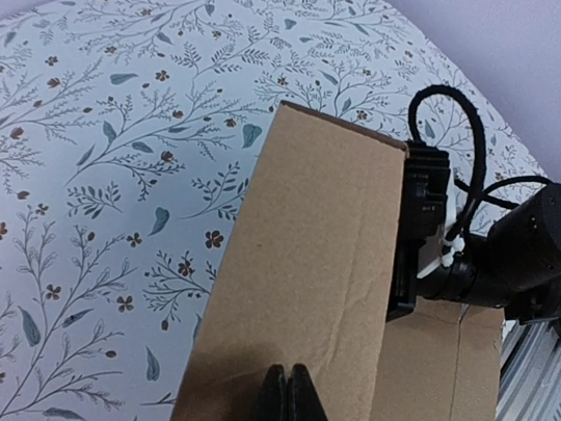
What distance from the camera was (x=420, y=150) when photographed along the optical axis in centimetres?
15.6

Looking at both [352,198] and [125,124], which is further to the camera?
[125,124]

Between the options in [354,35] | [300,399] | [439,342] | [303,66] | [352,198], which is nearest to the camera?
[300,399]

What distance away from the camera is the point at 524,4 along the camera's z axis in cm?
44.5

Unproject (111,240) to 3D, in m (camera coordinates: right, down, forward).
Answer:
(-0.142, 0.026, 0.275)

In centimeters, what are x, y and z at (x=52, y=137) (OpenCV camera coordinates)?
(-22.5, -7.0, 29.6)

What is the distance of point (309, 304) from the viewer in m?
0.11

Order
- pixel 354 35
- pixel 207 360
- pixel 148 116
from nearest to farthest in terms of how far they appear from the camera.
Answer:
pixel 207 360 < pixel 148 116 < pixel 354 35

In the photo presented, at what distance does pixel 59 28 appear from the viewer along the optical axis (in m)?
0.36

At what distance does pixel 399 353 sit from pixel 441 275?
0.11 metres

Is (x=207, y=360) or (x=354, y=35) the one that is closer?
(x=207, y=360)

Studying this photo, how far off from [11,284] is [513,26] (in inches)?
31.16

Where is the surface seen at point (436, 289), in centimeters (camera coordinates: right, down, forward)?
(11.0, 5.7, 23.1)

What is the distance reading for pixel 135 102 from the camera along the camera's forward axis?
1.113 ft

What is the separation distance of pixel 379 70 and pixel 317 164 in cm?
41.1

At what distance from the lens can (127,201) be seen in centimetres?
29.3

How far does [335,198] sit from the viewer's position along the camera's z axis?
0.13 metres

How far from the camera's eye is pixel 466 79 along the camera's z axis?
1.807ft

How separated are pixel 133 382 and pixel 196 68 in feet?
1.09

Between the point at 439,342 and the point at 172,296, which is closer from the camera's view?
the point at 172,296

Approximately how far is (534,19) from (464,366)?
570mm

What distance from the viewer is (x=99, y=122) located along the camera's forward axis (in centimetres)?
31.8

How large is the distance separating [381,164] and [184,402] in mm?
115
